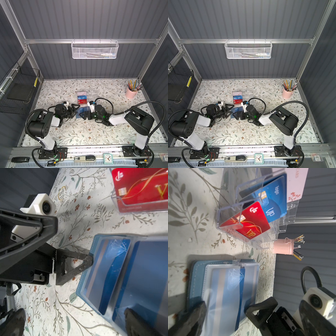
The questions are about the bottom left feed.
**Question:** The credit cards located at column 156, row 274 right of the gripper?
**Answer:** Yes.

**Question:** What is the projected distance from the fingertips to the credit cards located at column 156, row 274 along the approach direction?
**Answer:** Estimated 0.8 centimeters.

